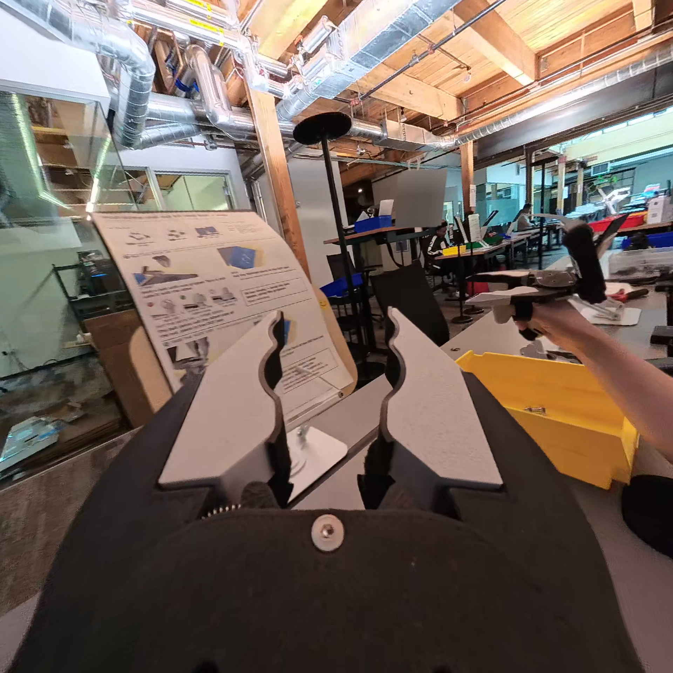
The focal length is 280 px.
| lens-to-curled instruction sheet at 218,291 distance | 0.4 meters |
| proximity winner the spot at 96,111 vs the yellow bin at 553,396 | the yellow bin at 553,396 |
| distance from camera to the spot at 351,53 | 2.3 meters |
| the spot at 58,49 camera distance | 1.8 meters |
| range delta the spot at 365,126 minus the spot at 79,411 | 1.6 meters |
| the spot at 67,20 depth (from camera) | 1.7 meters |
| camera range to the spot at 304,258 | 3.2 meters |
